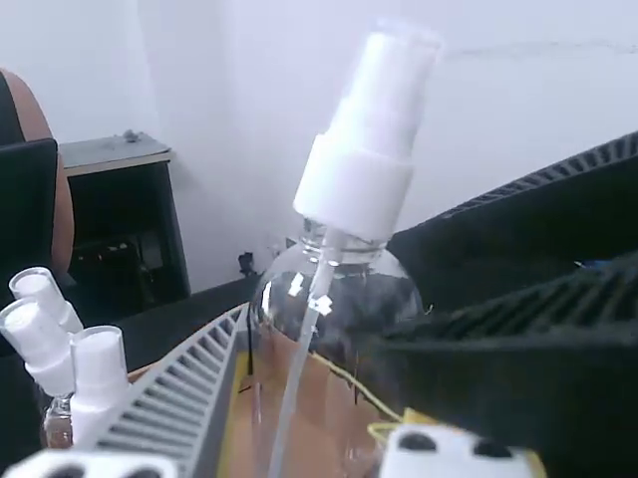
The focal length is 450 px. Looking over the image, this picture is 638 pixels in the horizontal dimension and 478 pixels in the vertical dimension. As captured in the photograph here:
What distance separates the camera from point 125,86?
63.96 inches

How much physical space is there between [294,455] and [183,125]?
5.080 ft

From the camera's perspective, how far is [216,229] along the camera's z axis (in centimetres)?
165.4

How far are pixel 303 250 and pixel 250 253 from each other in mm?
1519

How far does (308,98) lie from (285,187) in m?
0.298

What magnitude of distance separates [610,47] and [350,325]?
0.697 metres

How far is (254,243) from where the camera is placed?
1.598 metres

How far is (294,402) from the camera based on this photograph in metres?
0.117

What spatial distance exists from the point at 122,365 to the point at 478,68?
2.543 ft

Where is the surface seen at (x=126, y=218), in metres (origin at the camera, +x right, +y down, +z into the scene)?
(-0.628, -0.050, 1.577)

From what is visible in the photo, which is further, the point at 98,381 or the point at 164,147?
the point at 164,147

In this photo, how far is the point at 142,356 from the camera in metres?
0.424

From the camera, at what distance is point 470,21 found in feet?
2.492

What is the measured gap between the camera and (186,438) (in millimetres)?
83

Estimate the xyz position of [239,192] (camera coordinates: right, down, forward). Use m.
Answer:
(-0.230, -0.138, 1.547)

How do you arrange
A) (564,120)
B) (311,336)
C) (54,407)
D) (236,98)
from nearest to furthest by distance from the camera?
(311,336)
(54,407)
(564,120)
(236,98)

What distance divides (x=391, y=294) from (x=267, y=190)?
131.0cm

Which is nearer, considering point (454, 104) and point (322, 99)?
point (454, 104)

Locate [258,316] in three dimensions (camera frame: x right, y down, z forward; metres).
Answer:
(-0.013, 0.023, 0.123)

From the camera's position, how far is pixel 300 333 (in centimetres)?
11.5

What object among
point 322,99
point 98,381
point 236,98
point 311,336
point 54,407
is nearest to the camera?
point 311,336

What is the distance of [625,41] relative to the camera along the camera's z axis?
0.597 metres

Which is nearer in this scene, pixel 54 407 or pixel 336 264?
pixel 336 264
